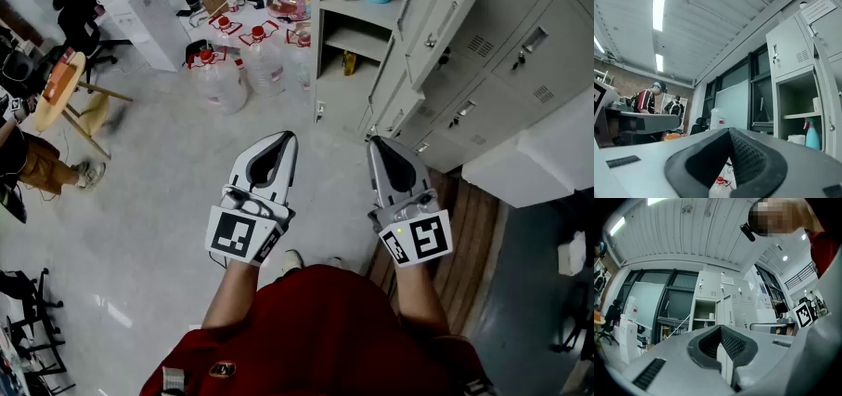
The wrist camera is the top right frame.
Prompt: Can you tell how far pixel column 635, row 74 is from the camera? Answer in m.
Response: 4.17 m.

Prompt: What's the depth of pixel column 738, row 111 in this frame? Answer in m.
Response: 2.17 m.

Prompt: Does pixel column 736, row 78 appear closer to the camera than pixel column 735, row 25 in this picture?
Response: No.

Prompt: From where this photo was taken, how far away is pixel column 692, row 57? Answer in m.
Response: 3.03 m.

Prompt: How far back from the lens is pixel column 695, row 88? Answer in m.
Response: 5.00 m.

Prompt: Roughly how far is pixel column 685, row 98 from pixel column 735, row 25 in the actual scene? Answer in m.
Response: 4.01 m.

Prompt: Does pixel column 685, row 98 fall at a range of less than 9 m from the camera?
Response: Yes.

